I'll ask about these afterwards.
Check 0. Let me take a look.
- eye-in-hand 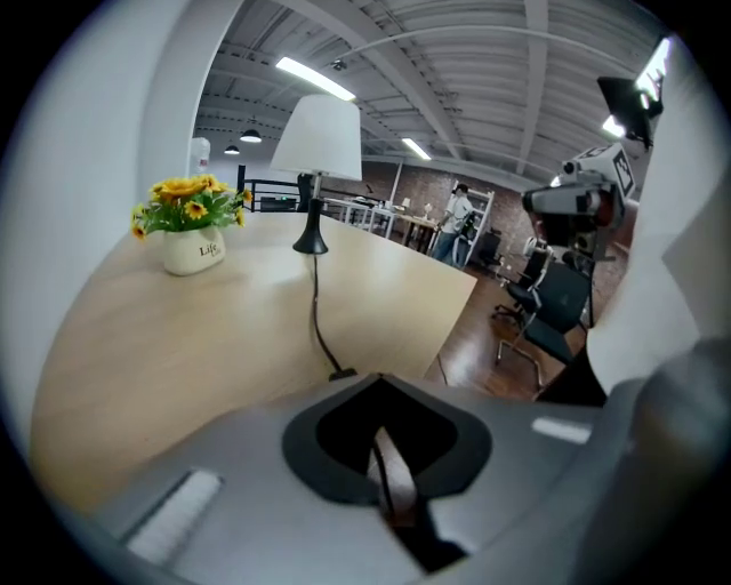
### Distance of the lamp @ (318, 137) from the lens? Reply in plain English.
That's 256 millimeters.

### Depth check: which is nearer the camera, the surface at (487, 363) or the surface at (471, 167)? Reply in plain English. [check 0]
Looks like the surface at (487, 363).

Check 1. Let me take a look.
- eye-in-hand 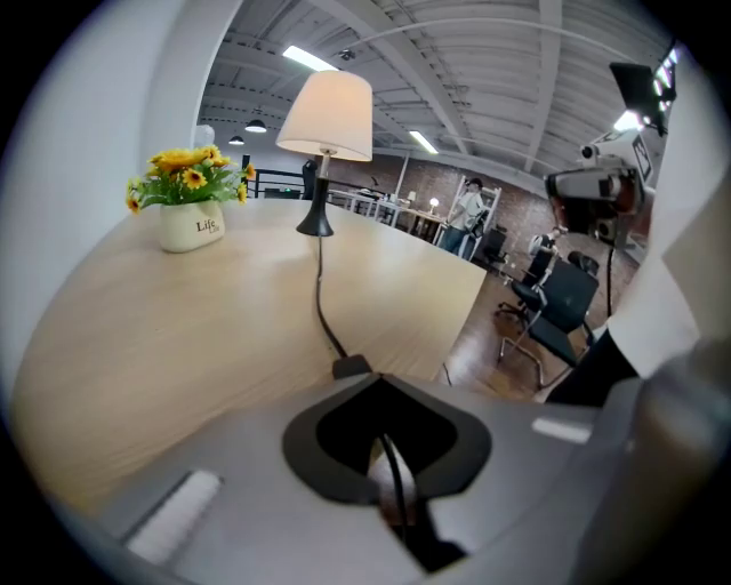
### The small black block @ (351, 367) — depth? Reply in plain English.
Looks like 118 millimeters.

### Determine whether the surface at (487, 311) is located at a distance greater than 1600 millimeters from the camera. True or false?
true

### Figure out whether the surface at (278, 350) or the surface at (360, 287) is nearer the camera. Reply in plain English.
the surface at (278, 350)

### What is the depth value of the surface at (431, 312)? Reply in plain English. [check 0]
Somewhere near 305 millimeters.

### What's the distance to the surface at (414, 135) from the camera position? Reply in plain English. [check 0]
It's about 3320 millimeters away.

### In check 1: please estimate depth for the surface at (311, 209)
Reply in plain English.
Maybe 389 millimeters.

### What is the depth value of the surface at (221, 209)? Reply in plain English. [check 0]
About 234 millimeters from the camera.

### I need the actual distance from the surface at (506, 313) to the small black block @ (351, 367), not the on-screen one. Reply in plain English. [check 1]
They're about 2851 millimeters apart.

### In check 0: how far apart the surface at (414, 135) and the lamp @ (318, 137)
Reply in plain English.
That's roughly 4834 millimeters.

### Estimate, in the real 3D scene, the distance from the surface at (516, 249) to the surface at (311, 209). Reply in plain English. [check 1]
About 5310 millimeters apart.

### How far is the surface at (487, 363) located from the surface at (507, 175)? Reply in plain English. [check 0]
My estimate is 4867 millimeters.

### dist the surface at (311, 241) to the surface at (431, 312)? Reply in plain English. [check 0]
They're about 330 millimeters apart.

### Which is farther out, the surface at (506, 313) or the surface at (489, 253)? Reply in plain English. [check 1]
I think the surface at (489, 253).

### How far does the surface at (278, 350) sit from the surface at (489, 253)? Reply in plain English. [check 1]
About 5106 millimeters apart.

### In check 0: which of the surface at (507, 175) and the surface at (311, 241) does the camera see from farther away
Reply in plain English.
The surface at (507, 175), it's more distant.

